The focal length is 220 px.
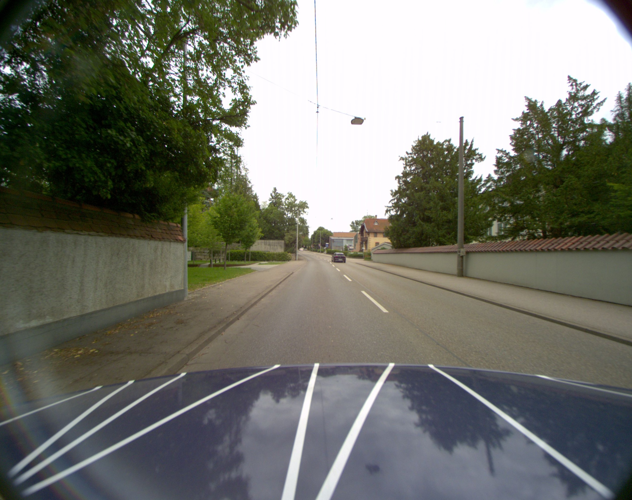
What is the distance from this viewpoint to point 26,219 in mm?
3005

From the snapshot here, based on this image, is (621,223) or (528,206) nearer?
(621,223)

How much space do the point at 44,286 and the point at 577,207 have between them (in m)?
15.4

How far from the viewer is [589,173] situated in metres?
7.74

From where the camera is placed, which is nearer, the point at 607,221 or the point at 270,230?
the point at 607,221

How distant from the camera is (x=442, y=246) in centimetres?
1923

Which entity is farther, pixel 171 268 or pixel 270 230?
pixel 270 230

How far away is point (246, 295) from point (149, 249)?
3.66 m

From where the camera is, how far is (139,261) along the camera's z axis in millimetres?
4805

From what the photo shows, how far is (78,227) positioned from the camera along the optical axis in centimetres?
366

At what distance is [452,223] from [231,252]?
28.6 metres

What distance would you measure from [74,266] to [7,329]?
105 centimetres

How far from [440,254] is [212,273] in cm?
1563

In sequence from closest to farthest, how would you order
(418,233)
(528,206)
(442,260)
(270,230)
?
(528,206) < (442,260) < (418,233) < (270,230)

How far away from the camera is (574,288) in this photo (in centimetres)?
727

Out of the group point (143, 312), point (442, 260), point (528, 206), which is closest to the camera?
point (143, 312)

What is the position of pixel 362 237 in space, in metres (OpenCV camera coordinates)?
(15.55, -5.02, 76.06)

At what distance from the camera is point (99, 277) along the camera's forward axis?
395 centimetres

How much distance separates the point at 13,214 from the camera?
2904 mm

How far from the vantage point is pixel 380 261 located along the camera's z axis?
3039cm

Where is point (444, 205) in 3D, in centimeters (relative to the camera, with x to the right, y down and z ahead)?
(1128, -414, 1961)

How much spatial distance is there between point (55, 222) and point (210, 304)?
3.89 m

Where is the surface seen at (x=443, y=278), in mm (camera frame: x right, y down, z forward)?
(7673, 1569, 13515)
